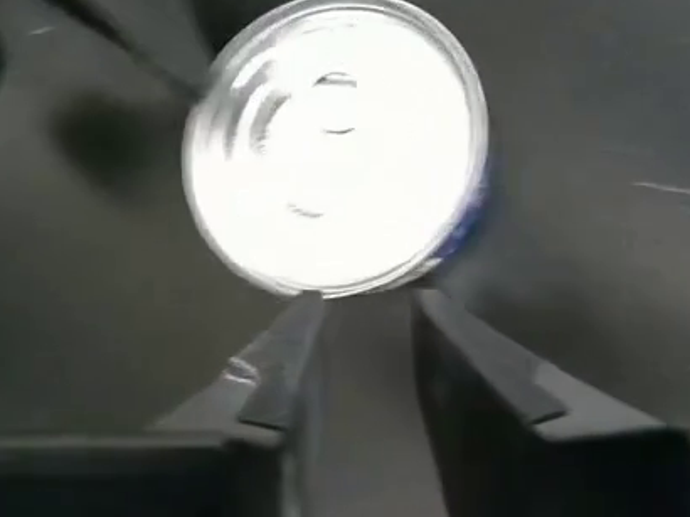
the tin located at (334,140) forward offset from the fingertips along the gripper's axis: 0.05 m.
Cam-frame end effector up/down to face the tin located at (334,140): Up.
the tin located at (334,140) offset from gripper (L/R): 0.01 m left.
